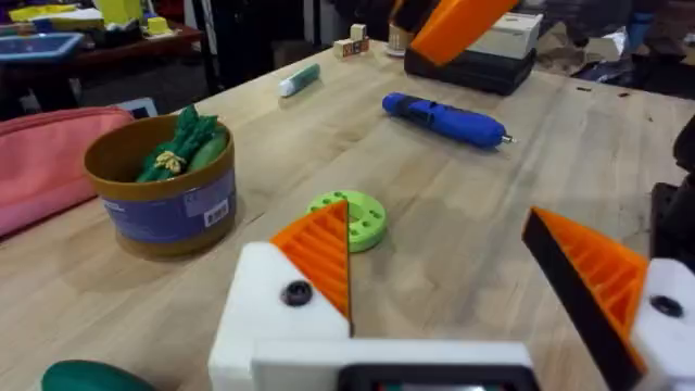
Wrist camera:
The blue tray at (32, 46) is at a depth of 121.3 centimetres.
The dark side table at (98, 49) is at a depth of 131.0 centimetres.
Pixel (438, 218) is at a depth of 45.6 centimetres.
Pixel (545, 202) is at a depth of 48.4 centimetres.
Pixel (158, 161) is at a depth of 36.1 centimetres.
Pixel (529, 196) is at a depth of 49.4 centimetres.
